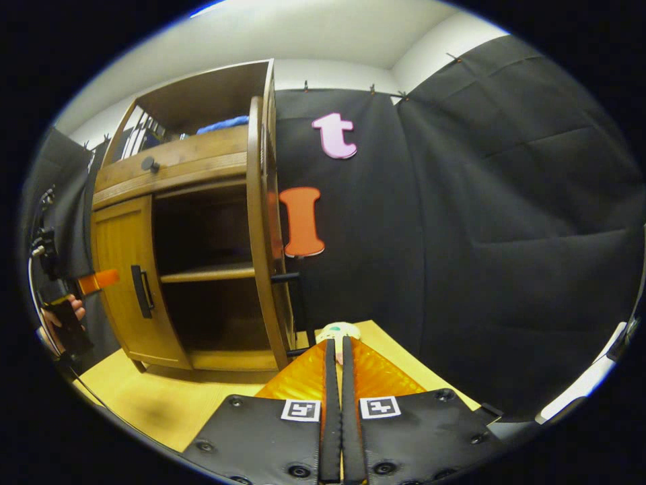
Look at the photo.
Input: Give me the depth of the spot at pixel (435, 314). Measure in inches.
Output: 37.4 inches
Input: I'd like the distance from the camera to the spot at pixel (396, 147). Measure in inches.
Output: 40.3 inches
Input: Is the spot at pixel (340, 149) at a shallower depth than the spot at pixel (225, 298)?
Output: No
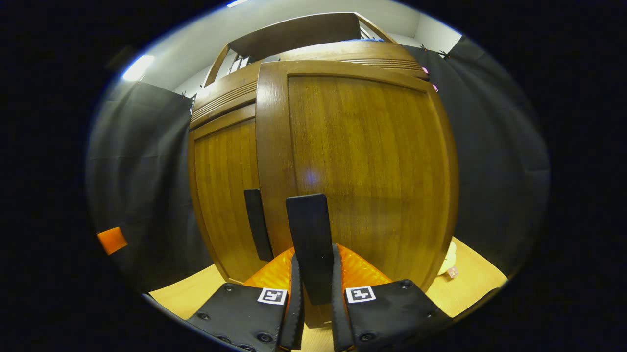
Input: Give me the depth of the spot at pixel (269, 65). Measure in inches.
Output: 6.3 inches
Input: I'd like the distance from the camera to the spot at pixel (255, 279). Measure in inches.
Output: 3.1 inches
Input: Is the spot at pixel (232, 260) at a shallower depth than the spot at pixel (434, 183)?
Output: No
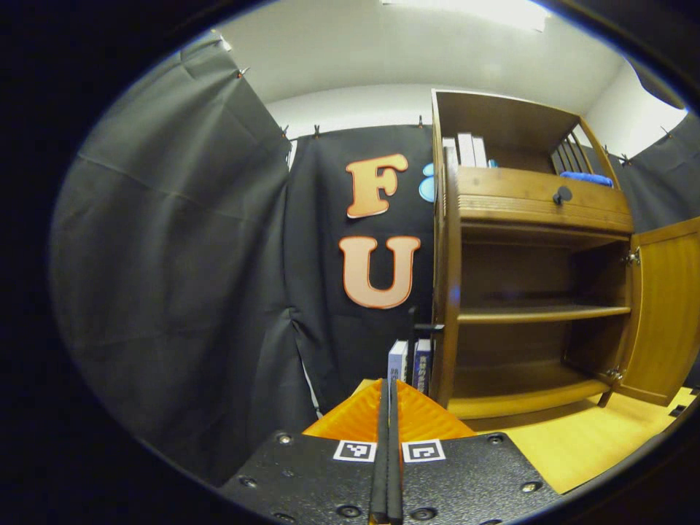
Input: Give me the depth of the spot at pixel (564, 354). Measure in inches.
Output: 20.2 inches
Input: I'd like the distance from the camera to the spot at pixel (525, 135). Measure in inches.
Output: 21.1 inches
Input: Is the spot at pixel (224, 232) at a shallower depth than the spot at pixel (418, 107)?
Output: Yes
